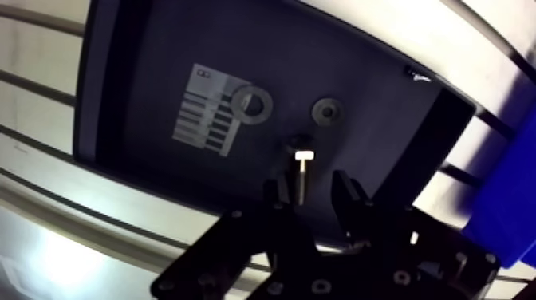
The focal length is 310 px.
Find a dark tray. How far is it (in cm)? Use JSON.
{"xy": [151, 71], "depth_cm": 16.1}
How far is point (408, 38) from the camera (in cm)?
15.2
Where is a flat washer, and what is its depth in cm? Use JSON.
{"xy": [251, 102], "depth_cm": 16.9}
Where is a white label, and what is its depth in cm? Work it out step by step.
Position in the image: (204, 120)
Opposite edges: (182, 100), (235, 118)
Apparent size = √((235 − 182)² + (118 − 100)²) = 56 px
Physical size ≈ 3.2 cm
Distance from the camera = focal length × physical size ÷ apparent size = 310 × 3.2 ÷ 56 = 17.7 cm
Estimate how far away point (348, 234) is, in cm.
14.6
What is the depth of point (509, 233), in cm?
16.1
